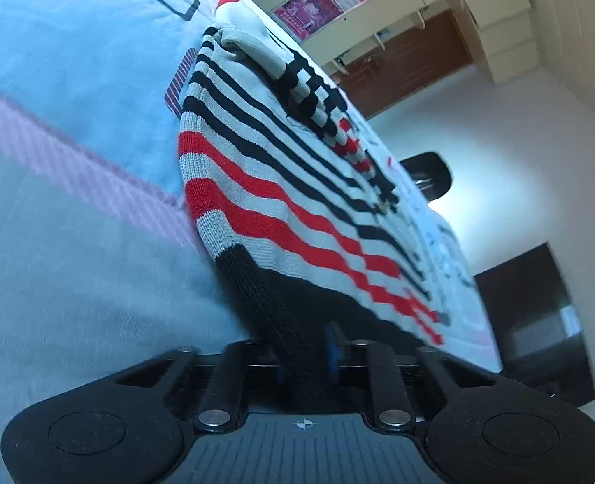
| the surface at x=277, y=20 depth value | 84.5 in |
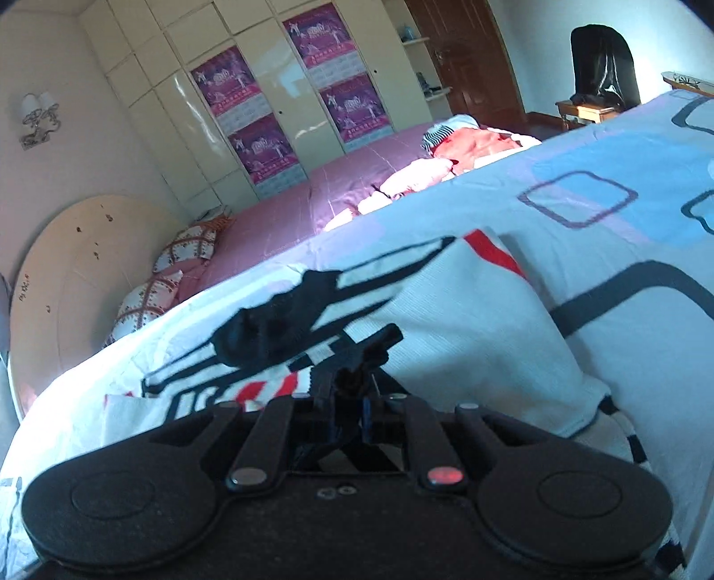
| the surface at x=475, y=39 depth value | 87.3 in |
